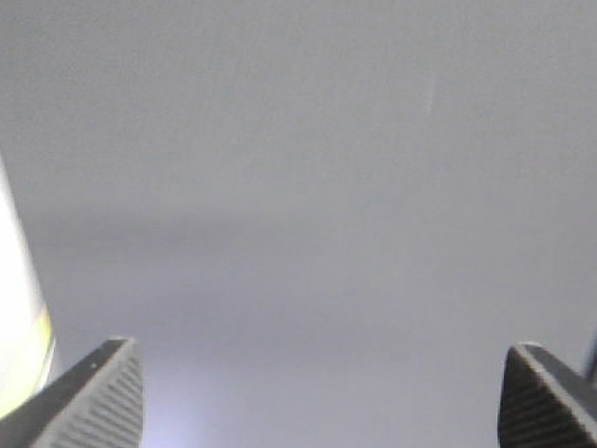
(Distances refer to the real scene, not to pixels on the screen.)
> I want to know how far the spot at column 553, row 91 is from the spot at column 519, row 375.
~30.6 cm
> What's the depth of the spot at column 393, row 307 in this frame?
~47.9 cm
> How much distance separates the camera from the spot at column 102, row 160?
~41.1 cm
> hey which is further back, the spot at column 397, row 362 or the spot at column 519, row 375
the spot at column 397, row 362
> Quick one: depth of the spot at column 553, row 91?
~37.3 cm
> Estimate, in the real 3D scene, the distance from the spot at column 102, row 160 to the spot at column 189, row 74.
~8.4 cm
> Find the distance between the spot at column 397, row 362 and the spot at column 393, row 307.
~6.0 cm
